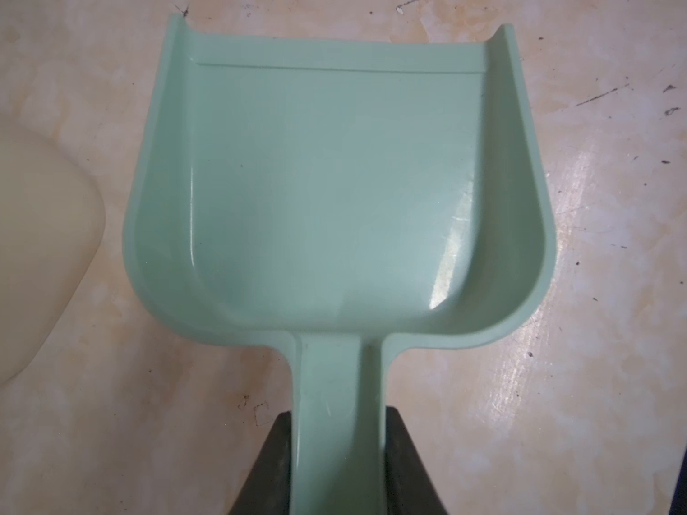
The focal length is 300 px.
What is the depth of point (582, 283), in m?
0.183
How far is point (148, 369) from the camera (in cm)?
22.1
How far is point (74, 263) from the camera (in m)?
0.223
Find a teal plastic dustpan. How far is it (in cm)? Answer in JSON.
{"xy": [338, 228], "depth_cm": 12.6}
